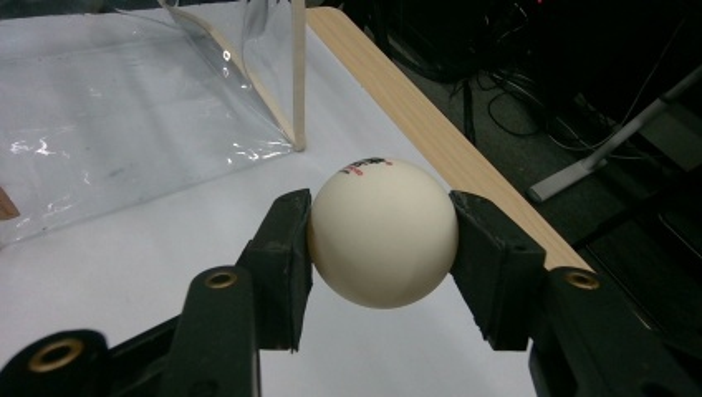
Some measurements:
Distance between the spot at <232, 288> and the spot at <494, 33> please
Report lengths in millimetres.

Somewhere around 1795 mm.

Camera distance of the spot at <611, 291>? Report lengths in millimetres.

The depth is 63 mm.

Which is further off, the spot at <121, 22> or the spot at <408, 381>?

The spot at <121, 22> is deeper.

